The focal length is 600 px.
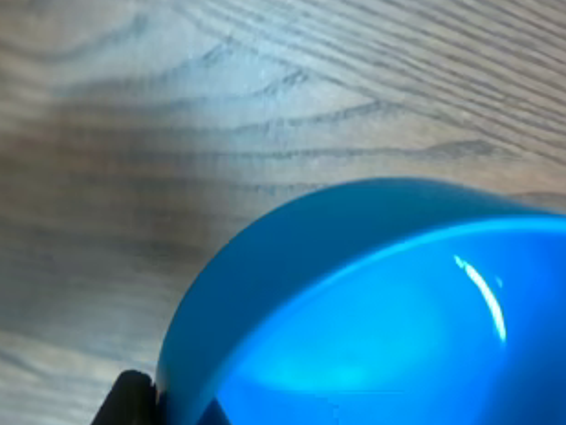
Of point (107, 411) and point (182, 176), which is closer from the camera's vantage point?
point (107, 411)

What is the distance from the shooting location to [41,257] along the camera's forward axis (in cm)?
20.0

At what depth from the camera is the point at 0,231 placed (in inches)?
7.59

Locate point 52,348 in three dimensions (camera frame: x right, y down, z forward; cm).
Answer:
(-8.4, 5.0, 20.8)

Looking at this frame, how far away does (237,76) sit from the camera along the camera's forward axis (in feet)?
0.693

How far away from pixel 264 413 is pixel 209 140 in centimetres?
11.6

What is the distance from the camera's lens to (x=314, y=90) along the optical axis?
0.730 feet

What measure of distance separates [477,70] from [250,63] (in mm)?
91

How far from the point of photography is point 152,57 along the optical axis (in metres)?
0.199

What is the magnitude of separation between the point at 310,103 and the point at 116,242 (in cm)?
8.7

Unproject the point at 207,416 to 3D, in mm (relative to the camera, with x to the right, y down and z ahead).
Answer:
(-10, 26, 76)

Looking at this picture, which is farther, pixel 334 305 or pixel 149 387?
pixel 334 305

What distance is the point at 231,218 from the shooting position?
0.222 m

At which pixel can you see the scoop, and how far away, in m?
(464, 358), 0.131 m

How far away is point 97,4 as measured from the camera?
0.620 feet

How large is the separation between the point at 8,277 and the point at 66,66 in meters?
0.076

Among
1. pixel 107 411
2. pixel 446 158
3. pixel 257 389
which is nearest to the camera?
pixel 107 411

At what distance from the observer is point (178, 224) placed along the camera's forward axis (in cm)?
21.5
